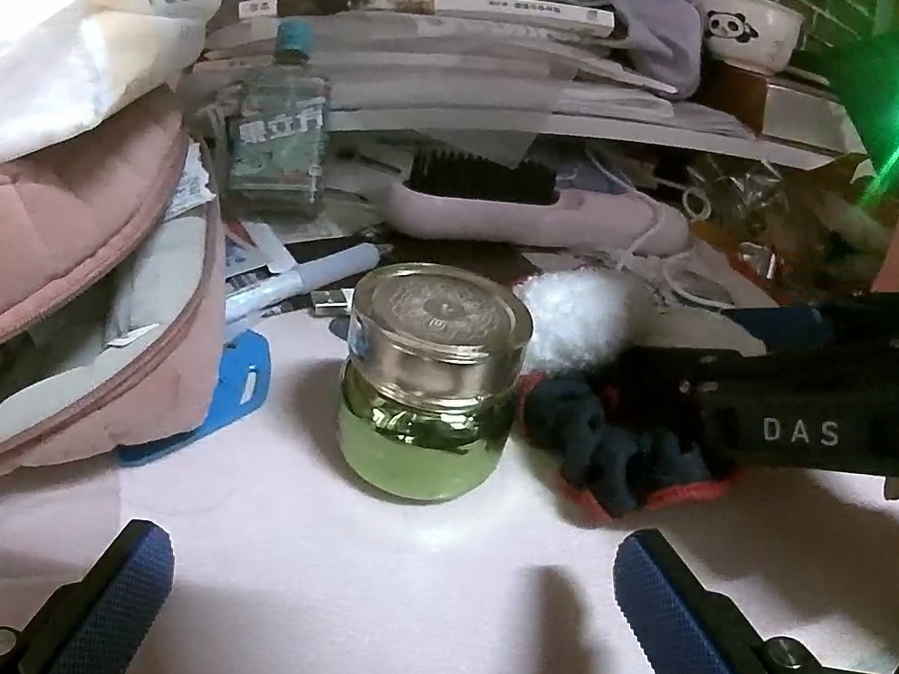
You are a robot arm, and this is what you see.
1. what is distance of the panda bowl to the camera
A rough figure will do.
30 centimetres
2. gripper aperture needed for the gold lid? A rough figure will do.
4 centimetres
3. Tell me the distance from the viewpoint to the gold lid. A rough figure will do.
13 centimetres
